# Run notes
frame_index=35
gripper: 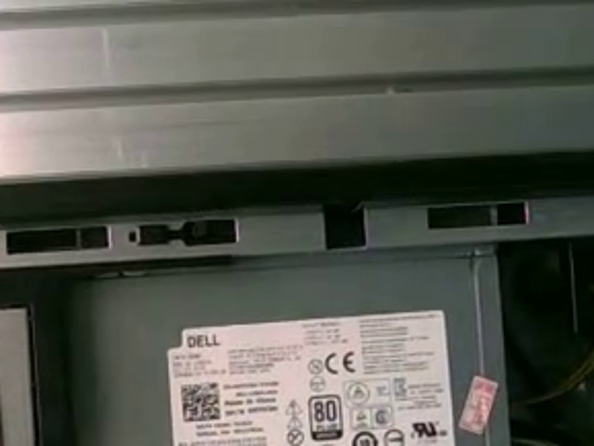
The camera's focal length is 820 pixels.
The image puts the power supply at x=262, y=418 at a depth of 218 millimetres.
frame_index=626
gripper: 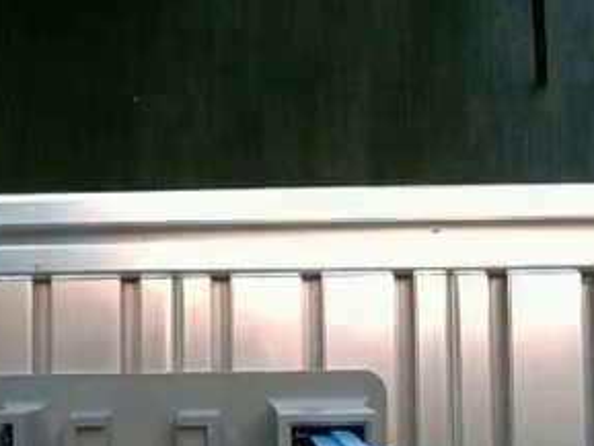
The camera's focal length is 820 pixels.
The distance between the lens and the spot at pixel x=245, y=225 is 351 millimetres.
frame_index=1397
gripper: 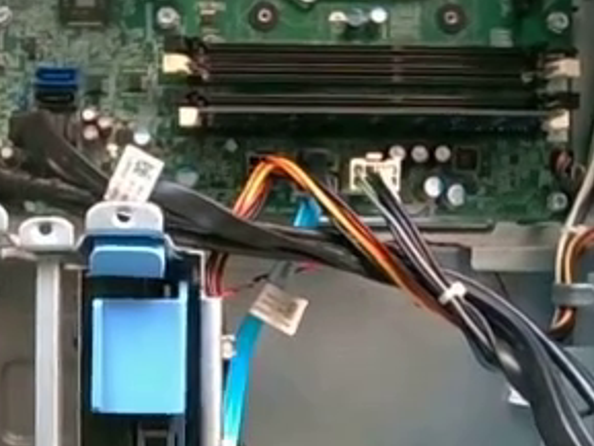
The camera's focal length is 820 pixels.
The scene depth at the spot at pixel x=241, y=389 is 276 millimetres.
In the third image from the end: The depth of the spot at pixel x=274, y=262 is 222 millimetres.
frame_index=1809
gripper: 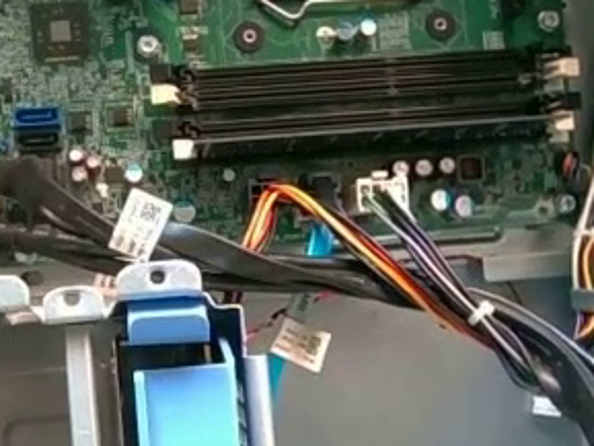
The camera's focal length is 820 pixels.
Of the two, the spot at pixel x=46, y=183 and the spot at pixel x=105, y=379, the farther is the spot at pixel x=46, y=183.
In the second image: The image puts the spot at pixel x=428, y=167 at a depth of 1177 millimetres.
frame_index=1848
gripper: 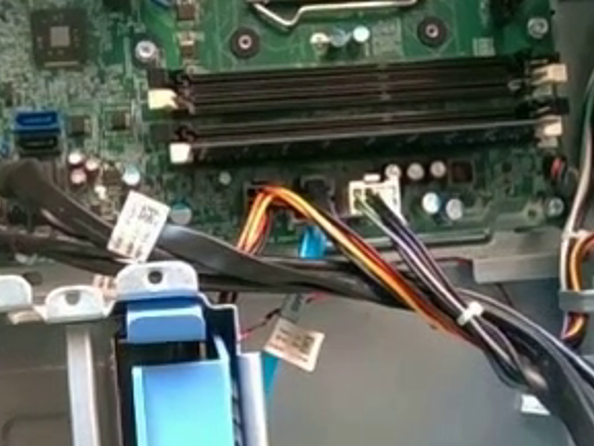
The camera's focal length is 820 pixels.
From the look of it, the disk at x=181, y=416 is 170 millimetres from the camera.
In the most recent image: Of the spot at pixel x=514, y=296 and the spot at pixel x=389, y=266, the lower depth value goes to the spot at pixel x=389, y=266.
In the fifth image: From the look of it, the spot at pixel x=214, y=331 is 180 millimetres from the camera.
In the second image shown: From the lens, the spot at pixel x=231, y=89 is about 1169 millimetres away.
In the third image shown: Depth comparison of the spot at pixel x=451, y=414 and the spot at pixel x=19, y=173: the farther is the spot at pixel x=451, y=414.
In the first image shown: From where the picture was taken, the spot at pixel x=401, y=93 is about 397 millimetres away.
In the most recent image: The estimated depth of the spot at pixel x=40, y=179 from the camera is 254 millimetres.
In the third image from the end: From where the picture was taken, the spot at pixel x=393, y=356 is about 350 millimetres away.
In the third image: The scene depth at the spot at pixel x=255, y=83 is 325 millimetres.
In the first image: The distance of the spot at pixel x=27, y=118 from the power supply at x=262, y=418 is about 218 millimetres.
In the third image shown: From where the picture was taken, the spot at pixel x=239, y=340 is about 280 millimetres away.
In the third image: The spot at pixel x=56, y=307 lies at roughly 181 millimetres from the camera.
